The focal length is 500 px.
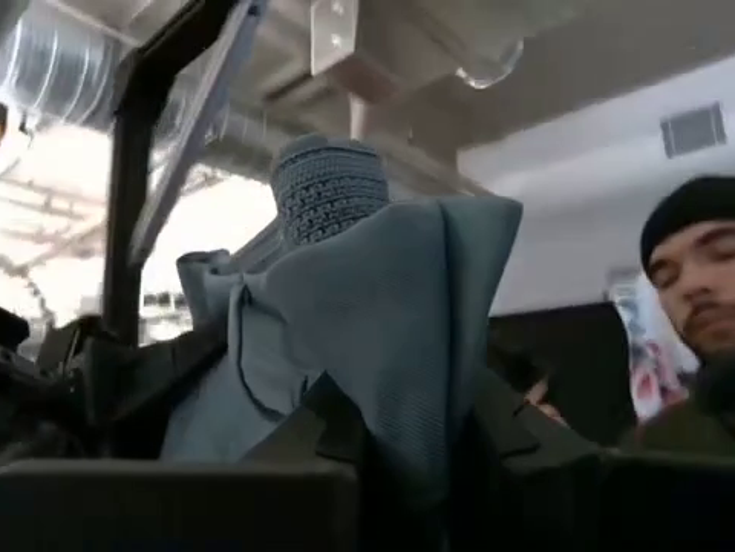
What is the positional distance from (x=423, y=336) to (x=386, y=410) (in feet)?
0.040

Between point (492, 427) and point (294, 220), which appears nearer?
point (492, 427)

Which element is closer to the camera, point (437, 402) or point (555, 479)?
point (555, 479)

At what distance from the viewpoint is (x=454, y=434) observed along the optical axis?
76mm

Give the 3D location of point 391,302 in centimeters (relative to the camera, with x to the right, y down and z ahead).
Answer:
(0.4, 0.4, 7.7)

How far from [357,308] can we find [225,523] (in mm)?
47

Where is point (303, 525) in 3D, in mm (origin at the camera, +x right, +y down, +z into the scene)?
(-5, 18, 35)

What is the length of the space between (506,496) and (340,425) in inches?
0.89

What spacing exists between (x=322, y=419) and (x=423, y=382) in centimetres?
1.6

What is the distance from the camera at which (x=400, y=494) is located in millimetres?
73

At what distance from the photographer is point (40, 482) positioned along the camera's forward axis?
33mm

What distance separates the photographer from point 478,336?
0.076 metres

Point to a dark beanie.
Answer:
(729, 203)

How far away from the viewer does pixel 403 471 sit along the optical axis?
7.2cm

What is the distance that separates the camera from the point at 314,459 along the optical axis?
58 millimetres

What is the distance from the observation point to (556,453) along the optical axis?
61mm

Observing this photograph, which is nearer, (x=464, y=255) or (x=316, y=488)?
(x=316, y=488)

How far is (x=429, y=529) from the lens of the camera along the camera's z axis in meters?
0.074
